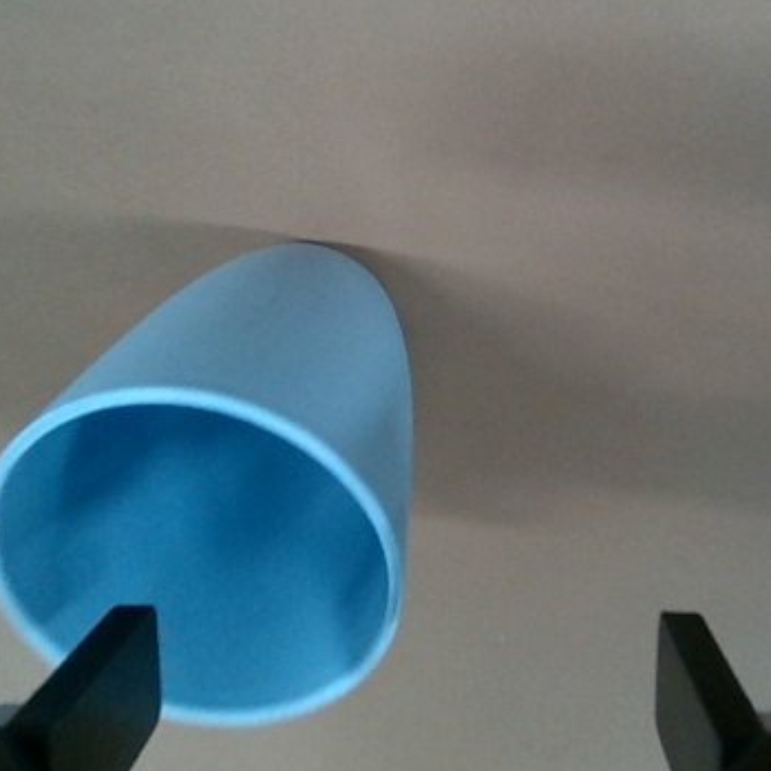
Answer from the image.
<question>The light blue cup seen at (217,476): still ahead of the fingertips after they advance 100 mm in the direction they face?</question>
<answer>No</answer>
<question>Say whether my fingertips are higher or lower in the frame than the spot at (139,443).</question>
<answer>Lower</answer>
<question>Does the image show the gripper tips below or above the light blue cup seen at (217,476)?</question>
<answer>Below</answer>
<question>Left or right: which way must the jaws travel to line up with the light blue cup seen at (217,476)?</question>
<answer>left</answer>
